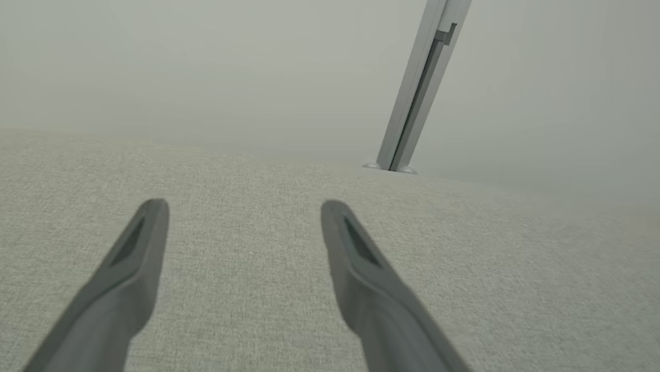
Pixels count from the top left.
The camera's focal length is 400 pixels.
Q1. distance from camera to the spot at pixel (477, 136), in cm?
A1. about 80.0 centimetres

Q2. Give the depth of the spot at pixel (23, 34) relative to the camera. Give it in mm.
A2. about 597 millimetres

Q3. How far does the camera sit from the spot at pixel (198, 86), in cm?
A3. about 68.3 centimetres

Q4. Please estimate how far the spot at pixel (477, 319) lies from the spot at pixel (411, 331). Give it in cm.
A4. about 23.2 centimetres

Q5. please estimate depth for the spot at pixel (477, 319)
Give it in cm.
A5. about 28.1 centimetres

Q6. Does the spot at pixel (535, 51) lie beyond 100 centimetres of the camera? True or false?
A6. false

